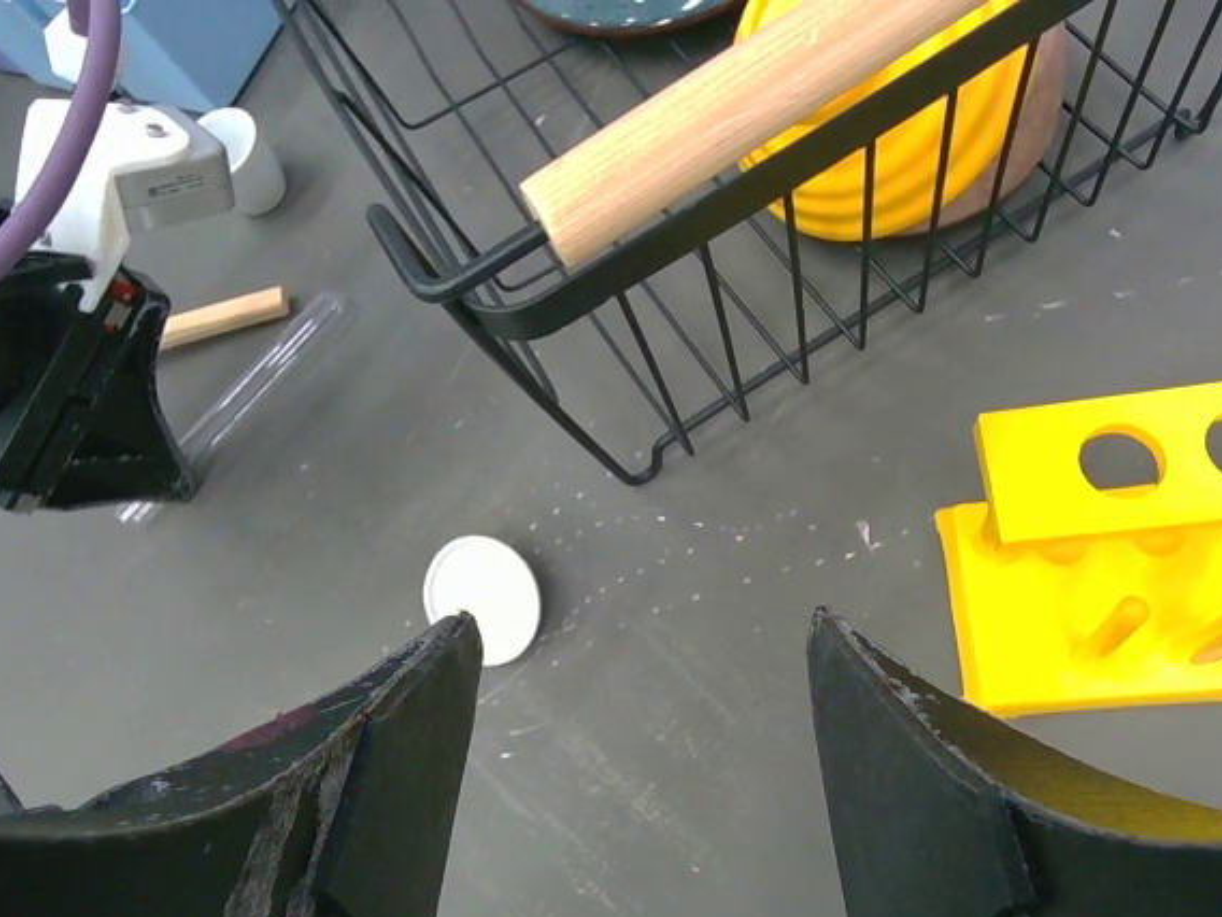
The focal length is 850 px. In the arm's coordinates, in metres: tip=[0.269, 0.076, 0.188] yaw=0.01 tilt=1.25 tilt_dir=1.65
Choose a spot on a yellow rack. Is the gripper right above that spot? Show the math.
Yellow rack: pixel (1139, 560)
Going straight down, the gripper lands at: (743, 747)
Gap right in the picture ≈ 0.142 m
Gap up in the picture ≈ 0.058 m
Picture right, in the arm's axes = (cos(yaw), sin(yaw)) = (cos(0.01), sin(0.01)) = (1.000, 0.010)
Picture up, in the arm's axes = (-sin(yaw), cos(yaw)) = (-0.010, 1.000)
Move = gap right × picture right + gap up × picture up = 0.142 × (1.000, 0.010) + 0.058 × (-0.010, 1.000) = (0.141, 0.059) m
Target = tip + move = (0.269, 0.076) + (0.141, 0.059) = (0.410, 0.135) m
Length of the move = √(0.141² + 0.059²) = 0.153 m
Lined up (within 0.02 m)? 0.153 ≥ 0.02, so no
